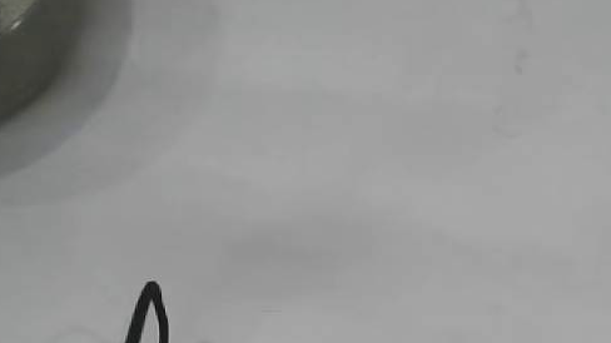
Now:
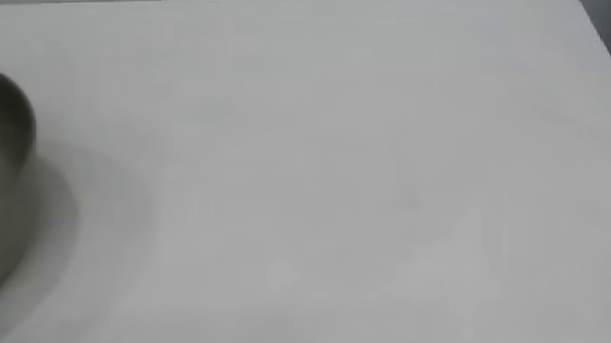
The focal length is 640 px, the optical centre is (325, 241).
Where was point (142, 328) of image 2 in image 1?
[196, 173]
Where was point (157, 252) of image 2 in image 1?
[219, 81]
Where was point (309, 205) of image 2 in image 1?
[404, 50]
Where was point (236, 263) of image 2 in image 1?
[309, 111]
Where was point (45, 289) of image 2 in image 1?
[91, 106]
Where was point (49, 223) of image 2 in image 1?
[97, 21]
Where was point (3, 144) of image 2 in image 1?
out of view
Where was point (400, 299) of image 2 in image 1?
[492, 189]
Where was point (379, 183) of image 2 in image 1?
[493, 34]
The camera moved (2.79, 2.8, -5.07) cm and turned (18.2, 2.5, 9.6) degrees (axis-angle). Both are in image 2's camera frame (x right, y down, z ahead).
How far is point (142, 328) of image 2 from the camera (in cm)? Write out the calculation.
Match in image 1: (196, 173)
Lens distortion: small
With the camera's turn undone = (196, 173) rotated by (-18.2, -2.5, -9.6) degrees = (171, 404)
Disparity in y = 404 - 328 = 76 px
Pixels from centre = 404 - 241 = 163 px
Depth = (focal length × move down - pixels from centre × move ahead) / disparity = (640 × 2.8 - 163 × (-5.07)) / 76 = (1792 - (-826.41)) / 76 = 2618.41 / 76 = 34.5 cm
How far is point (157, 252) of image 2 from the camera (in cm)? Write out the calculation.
Match in image 1: (219, 81)
Lens distortion: small
With the camera's turn undone = (219, 81) rotated by (-18.2, -2.5, -9.6) degrees = (185, 308)
Disparity in y = 308 - 252 = 56 px
Pixels from centre = 308 - 241 = 67 px
Depth = (focal length × move down - pixels from centre × move ahead) / disparity = (640 × 2.8 - 67 × (-5.07)) / 56 = (1792 - (-339.69)) / 56 = 2131.69 / 56 = 38.1 cm
